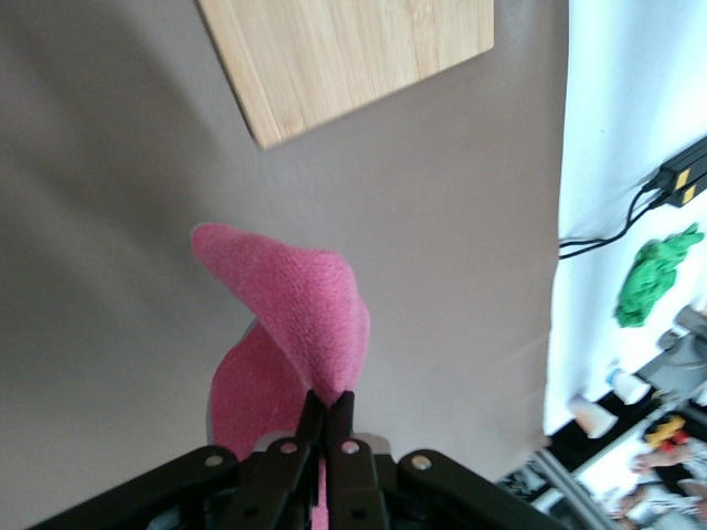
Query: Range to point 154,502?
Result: 9.6 centimetres.
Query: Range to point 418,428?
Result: 75.7 centimetres.
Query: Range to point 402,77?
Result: 37.5 centimetres.
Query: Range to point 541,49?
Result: 44.4 centimetres.
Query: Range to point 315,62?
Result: 33.5 centimetres.
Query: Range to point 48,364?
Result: 36.7 centimetres.
